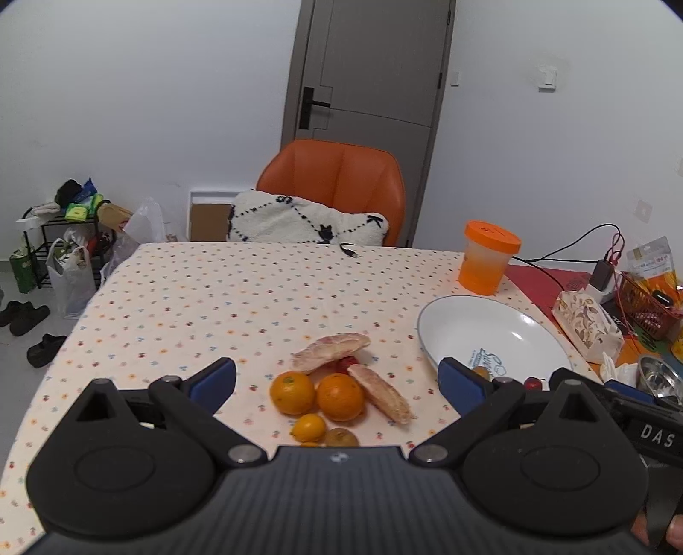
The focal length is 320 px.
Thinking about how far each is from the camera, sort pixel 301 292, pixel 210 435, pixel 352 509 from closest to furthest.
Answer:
pixel 352 509
pixel 210 435
pixel 301 292

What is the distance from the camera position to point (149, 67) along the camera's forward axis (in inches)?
44.64

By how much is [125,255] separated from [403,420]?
1.683 meters

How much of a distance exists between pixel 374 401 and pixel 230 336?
173 mm

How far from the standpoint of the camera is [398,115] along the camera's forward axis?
157.0 cm

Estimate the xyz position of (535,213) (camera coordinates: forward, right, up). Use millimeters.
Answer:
(1008, 741, 269)

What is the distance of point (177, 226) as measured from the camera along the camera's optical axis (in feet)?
4.911

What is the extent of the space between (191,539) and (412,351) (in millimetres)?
339

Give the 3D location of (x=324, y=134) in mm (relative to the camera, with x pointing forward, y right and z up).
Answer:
(1551, -77, 799)

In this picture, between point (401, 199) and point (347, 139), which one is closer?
point (401, 199)

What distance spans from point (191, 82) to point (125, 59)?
0.451m

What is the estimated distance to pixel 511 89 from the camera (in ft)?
3.329

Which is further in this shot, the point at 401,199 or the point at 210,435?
the point at 401,199

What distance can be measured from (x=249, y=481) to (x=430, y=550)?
1.37 inches

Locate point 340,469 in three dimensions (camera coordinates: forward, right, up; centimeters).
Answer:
(5.5, 0.0, -3.6)

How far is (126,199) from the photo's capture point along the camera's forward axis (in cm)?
146.3

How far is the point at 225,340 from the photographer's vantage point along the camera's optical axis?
0.325 meters

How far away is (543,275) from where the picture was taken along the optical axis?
24.55 inches

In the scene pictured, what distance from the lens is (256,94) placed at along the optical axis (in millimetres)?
1377

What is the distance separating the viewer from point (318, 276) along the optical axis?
0.479 m

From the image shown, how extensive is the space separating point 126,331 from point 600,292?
0.875 m

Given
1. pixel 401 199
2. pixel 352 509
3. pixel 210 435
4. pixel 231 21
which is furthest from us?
pixel 231 21
